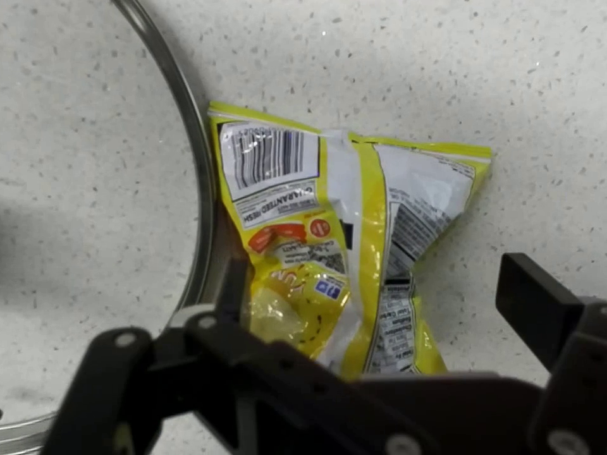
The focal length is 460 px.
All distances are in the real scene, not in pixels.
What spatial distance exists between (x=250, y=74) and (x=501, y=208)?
0.14 m

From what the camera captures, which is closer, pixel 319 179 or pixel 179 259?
pixel 319 179

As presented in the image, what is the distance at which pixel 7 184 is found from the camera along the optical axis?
0.682ft

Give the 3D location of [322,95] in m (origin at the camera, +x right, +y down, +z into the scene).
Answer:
(0.008, -0.060, 0.209)

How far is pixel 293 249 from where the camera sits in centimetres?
19.3

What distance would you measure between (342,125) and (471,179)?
0.06 meters

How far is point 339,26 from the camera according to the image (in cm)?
20.1

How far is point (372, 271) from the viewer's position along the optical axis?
16.6cm

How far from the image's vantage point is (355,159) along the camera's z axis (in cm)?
18.2

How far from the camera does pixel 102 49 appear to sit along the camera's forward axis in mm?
194

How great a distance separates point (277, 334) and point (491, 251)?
12.5 cm

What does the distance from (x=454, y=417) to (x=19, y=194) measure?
0.685 ft

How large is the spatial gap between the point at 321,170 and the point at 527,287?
8.1 cm

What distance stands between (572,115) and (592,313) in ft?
0.47

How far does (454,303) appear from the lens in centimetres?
25.1

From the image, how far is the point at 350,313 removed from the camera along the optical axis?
0.18 m

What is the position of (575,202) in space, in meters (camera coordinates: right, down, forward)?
(0.137, -0.013, 0.238)

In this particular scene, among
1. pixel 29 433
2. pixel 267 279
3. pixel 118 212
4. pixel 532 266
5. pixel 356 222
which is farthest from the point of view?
pixel 29 433

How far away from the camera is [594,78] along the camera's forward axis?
21.9 cm

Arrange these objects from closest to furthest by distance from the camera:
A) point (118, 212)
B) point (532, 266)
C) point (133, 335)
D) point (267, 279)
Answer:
point (133, 335) → point (532, 266) → point (267, 279) → point (118, 212)

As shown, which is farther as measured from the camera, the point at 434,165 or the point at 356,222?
the point at 434,165

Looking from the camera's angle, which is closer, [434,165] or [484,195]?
[434,165]

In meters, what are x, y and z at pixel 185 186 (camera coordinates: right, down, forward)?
(-0.056, -0.019, 0.216)
